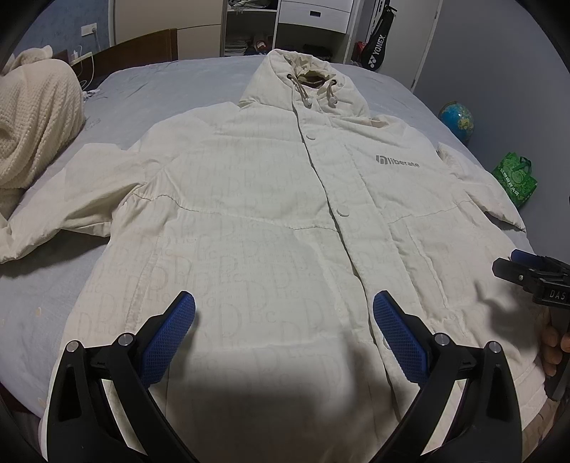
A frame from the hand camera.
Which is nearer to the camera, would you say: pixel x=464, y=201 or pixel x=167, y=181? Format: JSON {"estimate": "pixel x=167, y=181"}
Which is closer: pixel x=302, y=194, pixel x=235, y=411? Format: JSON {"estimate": "pixel x=235, y=411"}
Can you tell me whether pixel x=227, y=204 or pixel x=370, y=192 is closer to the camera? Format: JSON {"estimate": "pixel x=227, y=204"}
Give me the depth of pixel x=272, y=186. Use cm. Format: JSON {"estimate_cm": 24.4}
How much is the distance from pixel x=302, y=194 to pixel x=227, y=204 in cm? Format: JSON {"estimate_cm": 8.4}
